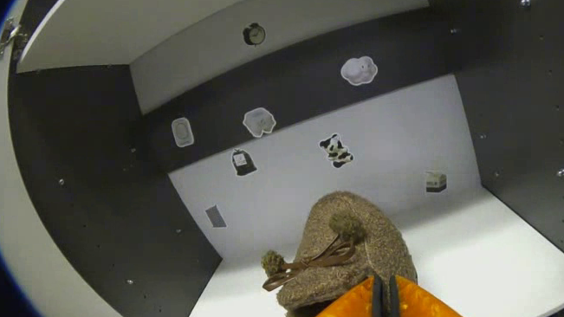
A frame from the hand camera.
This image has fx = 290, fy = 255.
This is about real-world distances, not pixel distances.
The distance of the point at <488, 29> from the point at <549, 65> is about 4 inches.
Looking through the camera, the point at <441, 183> is about 16 inches away.
Of the point at <488, 29> and the point at <272, 140>, the lower depth value goes to the point at <488, 29>.
The point at <437, 207> is at a depth of 15 inches.
The point at <210, 164> sits deeper in the scene than the point at <515, 197>, by 8 inches.
